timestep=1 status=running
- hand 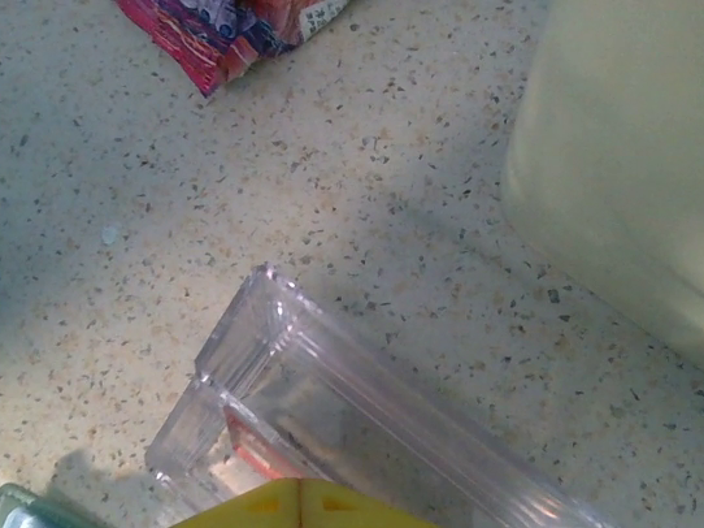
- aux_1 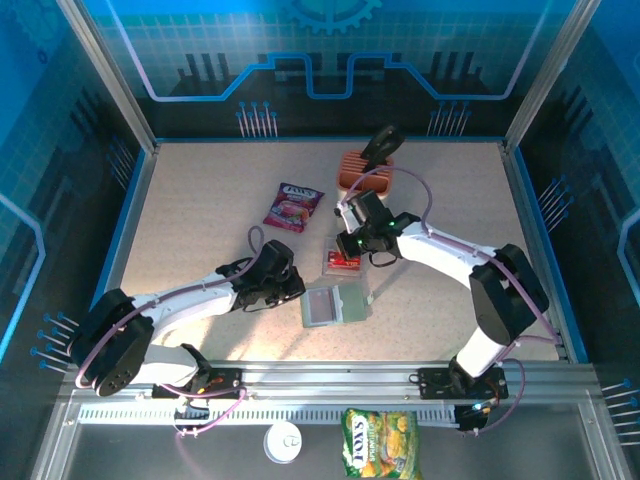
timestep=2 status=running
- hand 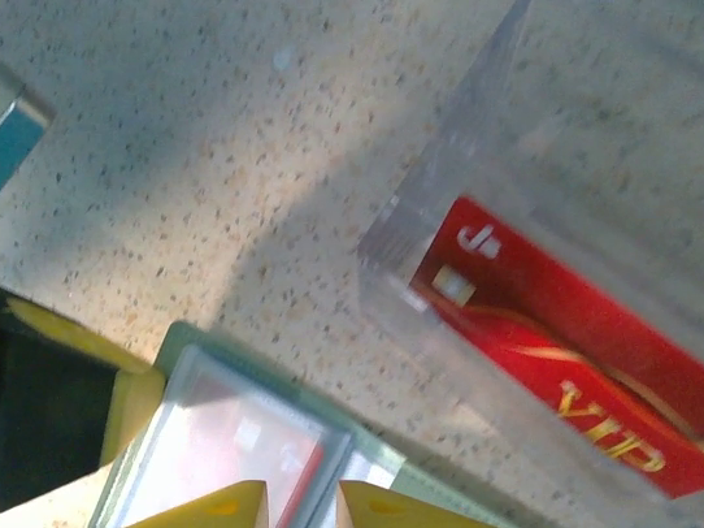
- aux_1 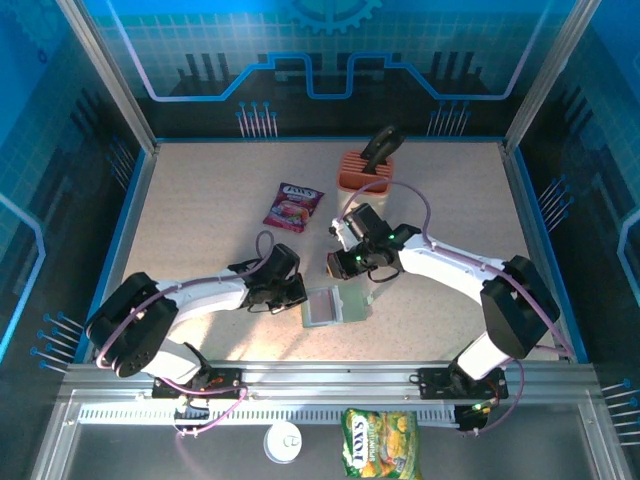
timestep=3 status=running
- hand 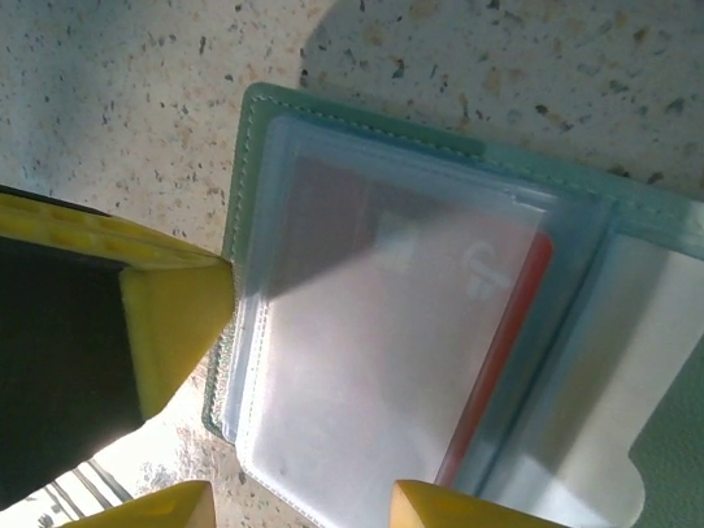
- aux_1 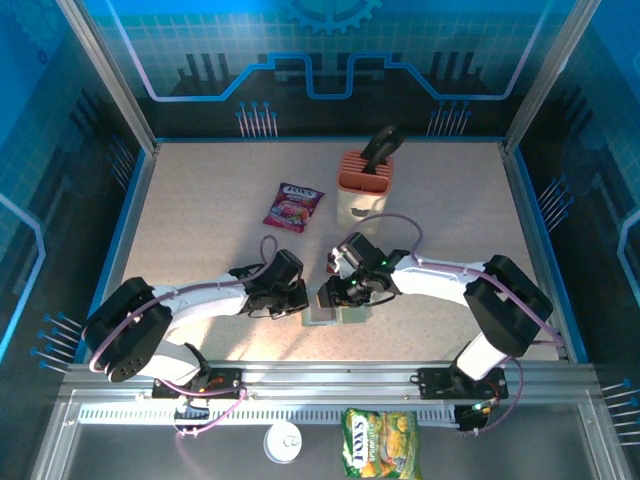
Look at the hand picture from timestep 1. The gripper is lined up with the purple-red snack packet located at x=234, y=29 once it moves 2.2 cm left and 8.4 cm up.
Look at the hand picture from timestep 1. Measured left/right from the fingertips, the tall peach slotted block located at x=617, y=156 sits 5.9 cm right.
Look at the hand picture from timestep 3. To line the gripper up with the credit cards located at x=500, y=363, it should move 3.7 cm right and 2.3 cm up.
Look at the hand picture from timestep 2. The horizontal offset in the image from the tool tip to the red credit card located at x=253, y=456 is 1.6 cm left.
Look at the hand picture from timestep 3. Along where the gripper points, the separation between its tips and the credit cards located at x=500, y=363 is 1.3 cm.
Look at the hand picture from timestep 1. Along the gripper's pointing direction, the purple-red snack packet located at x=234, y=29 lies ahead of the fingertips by 12.6 cm.
